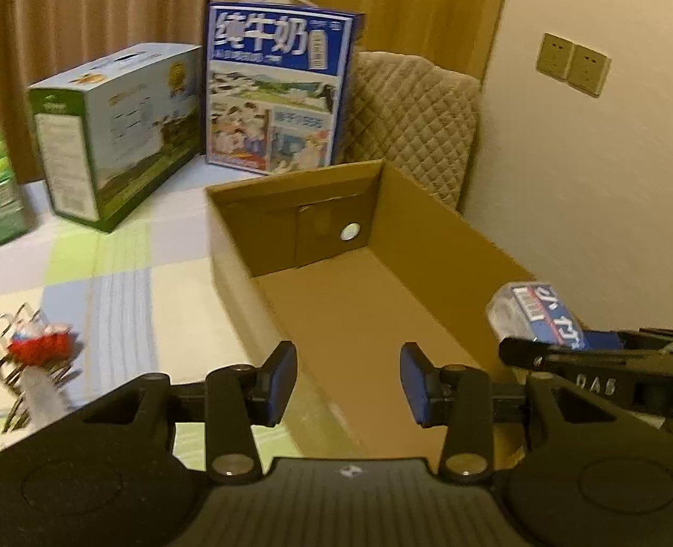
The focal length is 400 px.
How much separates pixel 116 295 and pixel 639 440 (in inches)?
18.44

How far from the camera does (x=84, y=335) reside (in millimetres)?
358

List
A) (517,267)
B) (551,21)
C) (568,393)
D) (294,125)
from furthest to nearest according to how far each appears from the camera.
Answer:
(551,21), (294,125), (517,267), (568,393)

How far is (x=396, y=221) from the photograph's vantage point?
18.30 inches

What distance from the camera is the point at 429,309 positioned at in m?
0.453

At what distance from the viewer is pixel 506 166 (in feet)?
2.819

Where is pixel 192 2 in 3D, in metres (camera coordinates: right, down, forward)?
(-0.514, -0.931, 1.084)

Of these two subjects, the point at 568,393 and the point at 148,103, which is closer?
the point at 568,393

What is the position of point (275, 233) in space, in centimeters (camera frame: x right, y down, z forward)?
(-6.7, -4.3, 43.1)

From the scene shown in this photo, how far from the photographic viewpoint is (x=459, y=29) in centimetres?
71.6

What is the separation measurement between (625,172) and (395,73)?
48.8cm

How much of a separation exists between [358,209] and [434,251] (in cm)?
11.1

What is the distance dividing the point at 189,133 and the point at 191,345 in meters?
0.412

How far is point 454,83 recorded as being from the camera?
0.739 meters

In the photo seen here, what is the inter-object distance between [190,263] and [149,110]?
0.772ft

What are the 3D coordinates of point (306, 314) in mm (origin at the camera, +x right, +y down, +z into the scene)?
(-32, 45, 429)

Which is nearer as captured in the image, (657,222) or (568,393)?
(568,393)

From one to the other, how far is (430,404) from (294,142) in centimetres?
55.5

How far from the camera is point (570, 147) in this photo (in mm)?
691

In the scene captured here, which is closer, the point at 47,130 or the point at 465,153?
the point at 47,130

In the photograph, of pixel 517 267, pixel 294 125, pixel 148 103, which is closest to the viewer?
pixel 517 267

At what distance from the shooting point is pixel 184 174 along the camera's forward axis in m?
0.622

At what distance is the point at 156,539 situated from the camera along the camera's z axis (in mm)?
42
